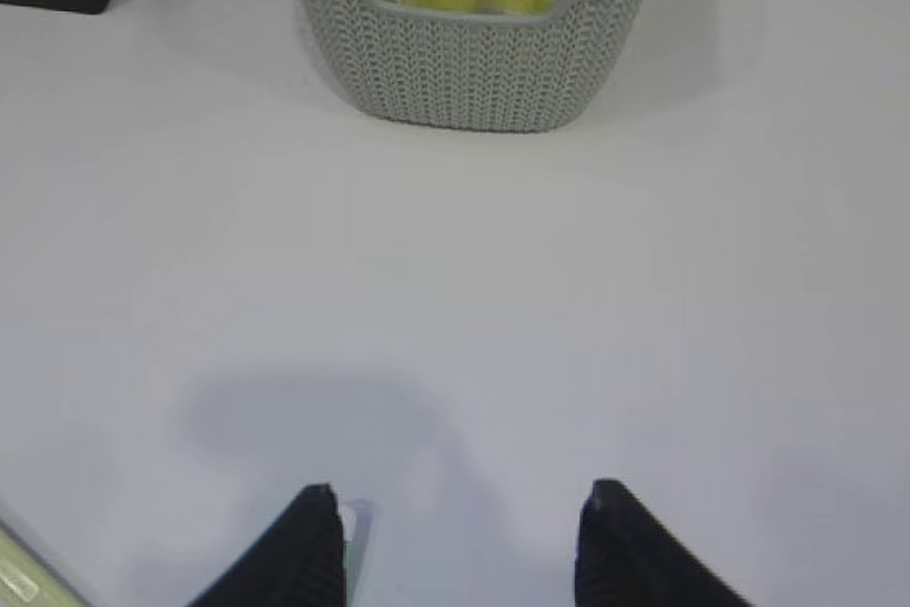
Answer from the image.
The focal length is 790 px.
gripper-frame in-plane end effector move to the basket seen at 416,65 (inches):
left by 0.5, then up by 1.5
fingertip plane to the basket seen at 416,65 (inches):
10.0
